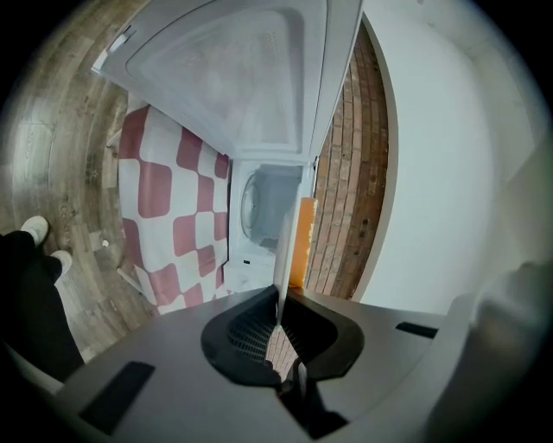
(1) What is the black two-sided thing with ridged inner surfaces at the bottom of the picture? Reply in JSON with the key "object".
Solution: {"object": "gripper"}
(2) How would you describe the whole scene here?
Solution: A fisheye camera looks past a black gripper, which is near a thin panel with an orange part, toward an open white appliance. A checkered cloth in dull red and white lies to the left, and a strip of brick set beside a smooth white surface is on the right. At the far left, someone in dark trousers and pale shoes stands on a grey-brown wood-look floor.
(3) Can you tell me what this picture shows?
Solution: A wide-angle view past a black gripper toward a white appliance with its door or lid open, with a checkered cloth and a strip of brick nearby.
(4) Which is the far one, the point at (201, 217) or the point at (372, 152)?
Solution: the point at (372, 152)
(5) Can you see whether the point at (243, 115) or the spot seen at (305, 242) is farther from the camera?
Solution: the point at (243, 115)
(6) Does the point at (339, 118) appear closer to the camera than the point at (209, 284) in this picture?
Solution: no
(7) What's the range from the camera to the point at (237, 152)?
Solution: around 30.6 cm
